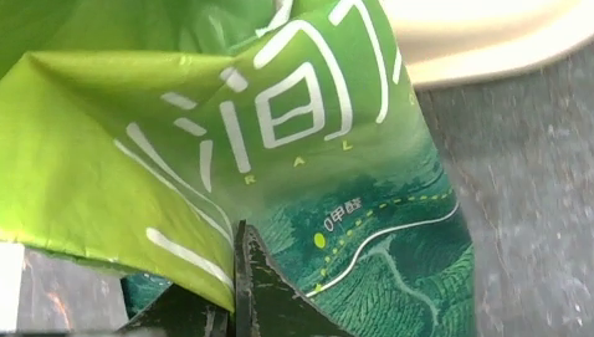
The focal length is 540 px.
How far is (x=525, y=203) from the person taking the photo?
31.0cm

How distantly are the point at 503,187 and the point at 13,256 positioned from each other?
1.684 feet

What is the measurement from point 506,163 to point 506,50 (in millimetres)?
94

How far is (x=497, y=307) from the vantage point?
309mm

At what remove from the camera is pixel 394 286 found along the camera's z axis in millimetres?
188

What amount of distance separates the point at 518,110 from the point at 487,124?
0.018 meters

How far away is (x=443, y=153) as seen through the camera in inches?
13.30

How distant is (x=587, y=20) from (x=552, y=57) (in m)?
0.019

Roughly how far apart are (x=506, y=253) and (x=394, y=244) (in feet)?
0.494

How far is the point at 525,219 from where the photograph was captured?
309mm

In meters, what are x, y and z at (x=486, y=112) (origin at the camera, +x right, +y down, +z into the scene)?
(0.110, -0.033, 0.328)

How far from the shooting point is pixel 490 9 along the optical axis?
234mm

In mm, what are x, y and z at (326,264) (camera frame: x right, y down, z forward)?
(9, 30, 170)

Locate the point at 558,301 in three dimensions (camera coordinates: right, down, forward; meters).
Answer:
(0.136, 0.070, 0.294)

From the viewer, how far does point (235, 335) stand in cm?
8.1

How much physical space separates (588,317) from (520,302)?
0.032 metres

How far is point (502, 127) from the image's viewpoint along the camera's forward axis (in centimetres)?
32.2

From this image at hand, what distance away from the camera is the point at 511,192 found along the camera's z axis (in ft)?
1.031
